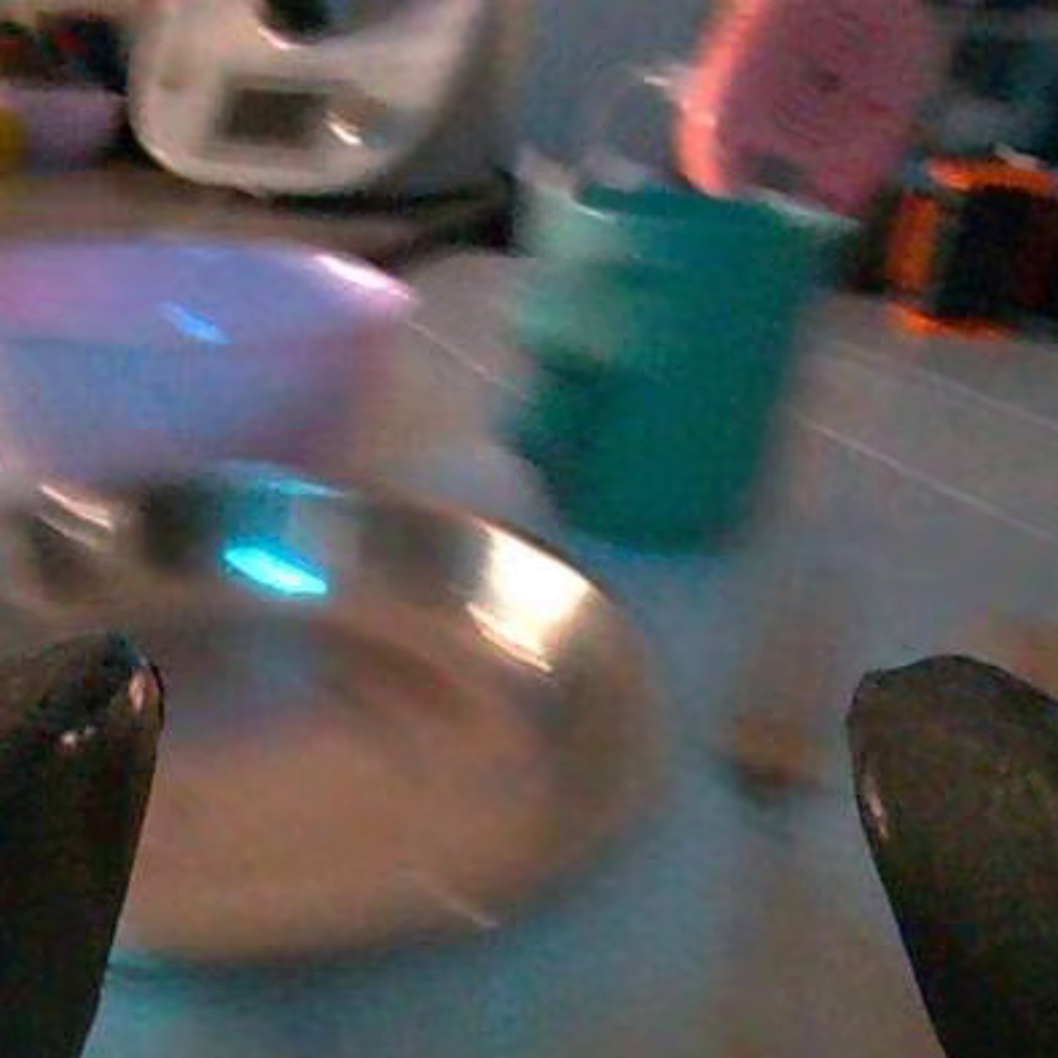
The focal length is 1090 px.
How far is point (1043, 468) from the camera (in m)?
0.391
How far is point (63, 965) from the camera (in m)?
0.077
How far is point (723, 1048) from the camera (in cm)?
15.3
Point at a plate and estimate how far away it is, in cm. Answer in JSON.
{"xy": [414, 710], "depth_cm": 22.4}
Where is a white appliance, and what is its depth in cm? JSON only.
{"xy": [259, 95], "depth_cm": 83.8}
